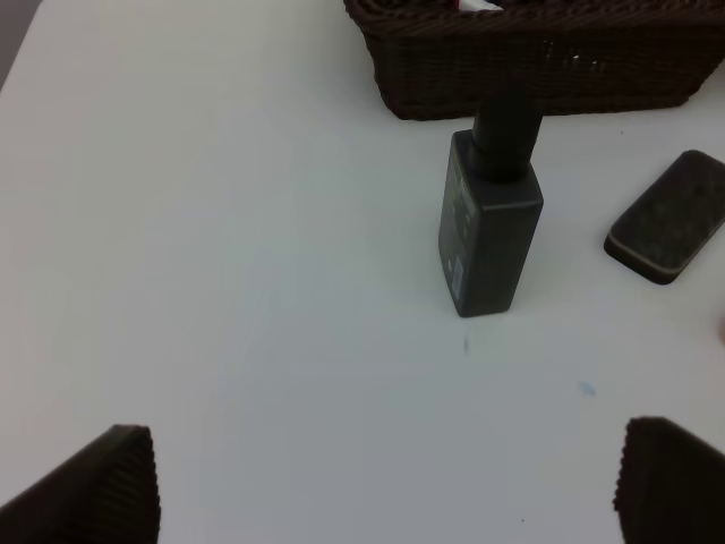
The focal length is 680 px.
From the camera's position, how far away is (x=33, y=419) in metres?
0.37

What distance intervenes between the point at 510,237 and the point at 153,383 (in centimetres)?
21.2

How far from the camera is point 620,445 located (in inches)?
14.60

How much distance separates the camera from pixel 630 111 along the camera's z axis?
1.729 feet

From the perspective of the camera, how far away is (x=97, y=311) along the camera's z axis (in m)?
0.41

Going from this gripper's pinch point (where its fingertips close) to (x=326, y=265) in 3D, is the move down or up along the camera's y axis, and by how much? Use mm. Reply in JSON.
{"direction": "up", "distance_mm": 37}

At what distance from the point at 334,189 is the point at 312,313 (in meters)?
0.10

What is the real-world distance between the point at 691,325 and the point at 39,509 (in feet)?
1.32

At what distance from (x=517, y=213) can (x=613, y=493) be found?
0.15m

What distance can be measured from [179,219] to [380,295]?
0.477 ft

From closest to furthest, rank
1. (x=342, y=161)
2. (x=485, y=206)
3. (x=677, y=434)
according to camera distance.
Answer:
(x=677, y=434) → (x=485, y=206) → (x=342, y=161)

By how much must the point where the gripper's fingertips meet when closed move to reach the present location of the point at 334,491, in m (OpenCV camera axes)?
(-0.021, 0.080, 0.229)

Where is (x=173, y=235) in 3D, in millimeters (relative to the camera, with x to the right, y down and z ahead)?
(-127, -27, 449)

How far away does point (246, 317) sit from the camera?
0.41 m

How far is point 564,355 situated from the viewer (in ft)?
1.32

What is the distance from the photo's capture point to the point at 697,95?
1.769 ft

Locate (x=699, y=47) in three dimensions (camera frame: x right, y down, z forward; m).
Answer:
(0.222, -0.154, 0.466)

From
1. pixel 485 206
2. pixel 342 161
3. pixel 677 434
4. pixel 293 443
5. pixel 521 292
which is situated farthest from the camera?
pixel 342 161

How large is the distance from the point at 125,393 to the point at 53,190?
0.17 meters

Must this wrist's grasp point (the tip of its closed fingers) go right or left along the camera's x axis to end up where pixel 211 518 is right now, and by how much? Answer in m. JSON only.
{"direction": "left", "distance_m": 0.082}

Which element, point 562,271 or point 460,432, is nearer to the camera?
point 460,432

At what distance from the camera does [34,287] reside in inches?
16.65

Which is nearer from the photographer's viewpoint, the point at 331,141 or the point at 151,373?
the point at 151,373

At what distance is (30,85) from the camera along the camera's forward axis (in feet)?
1.74

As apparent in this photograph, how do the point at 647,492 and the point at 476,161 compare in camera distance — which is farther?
the point at 476,161

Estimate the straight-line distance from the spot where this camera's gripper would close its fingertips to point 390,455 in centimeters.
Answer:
24.9

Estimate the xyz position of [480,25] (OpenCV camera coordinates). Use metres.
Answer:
(0.069, -0.156, 0.430)
